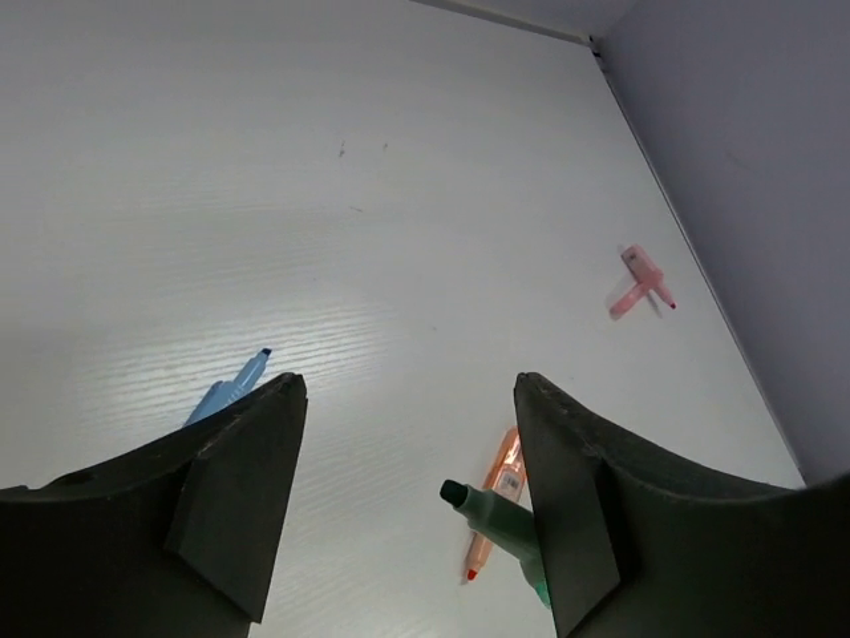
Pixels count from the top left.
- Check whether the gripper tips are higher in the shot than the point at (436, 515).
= yes
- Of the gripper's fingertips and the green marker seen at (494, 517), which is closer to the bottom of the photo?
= the green marker seen at (494, 517)
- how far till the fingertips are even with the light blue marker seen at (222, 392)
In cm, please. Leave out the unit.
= 6.8
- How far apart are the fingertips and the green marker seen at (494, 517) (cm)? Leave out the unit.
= 4.4
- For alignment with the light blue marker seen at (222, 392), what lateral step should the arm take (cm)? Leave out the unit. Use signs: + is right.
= -10.6
